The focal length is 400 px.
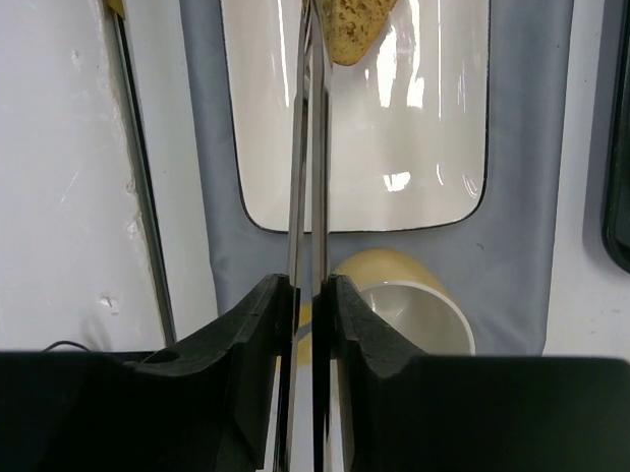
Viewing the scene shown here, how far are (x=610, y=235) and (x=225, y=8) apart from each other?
28.7cm

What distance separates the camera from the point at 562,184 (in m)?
0.267

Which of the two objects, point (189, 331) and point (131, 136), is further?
point (189, 331)

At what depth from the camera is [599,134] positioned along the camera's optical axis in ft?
0.843

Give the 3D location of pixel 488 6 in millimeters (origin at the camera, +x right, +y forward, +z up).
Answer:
(98, 221, 131)

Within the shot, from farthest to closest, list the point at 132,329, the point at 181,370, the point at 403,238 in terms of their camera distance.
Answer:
1. the point at 132,329
2. the point at 403,238
3. the point at 181,370

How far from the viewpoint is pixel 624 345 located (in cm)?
29.0

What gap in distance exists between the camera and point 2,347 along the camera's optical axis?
1.089 feet

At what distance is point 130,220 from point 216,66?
0.128 meters

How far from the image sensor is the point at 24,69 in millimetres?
279

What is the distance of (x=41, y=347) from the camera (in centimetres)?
32.8

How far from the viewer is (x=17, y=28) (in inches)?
10.75

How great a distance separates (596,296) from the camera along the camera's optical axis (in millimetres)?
283

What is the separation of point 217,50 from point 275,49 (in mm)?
41

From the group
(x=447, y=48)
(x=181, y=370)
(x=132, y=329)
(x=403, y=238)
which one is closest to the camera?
(x=181, y=370)

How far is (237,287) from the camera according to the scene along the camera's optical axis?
299 millimetres

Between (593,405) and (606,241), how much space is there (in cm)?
28.5

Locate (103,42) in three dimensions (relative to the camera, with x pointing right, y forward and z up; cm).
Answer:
(-14.4, 26.9, 13.1)

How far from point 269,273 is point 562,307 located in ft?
0.711

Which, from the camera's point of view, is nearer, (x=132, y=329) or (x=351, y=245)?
(x=351, y=245)

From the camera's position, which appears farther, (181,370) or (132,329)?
(132,329)

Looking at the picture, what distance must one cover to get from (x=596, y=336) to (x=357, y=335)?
0.289m

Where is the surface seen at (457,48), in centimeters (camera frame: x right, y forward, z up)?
(8.5, 23.3, 11.2)
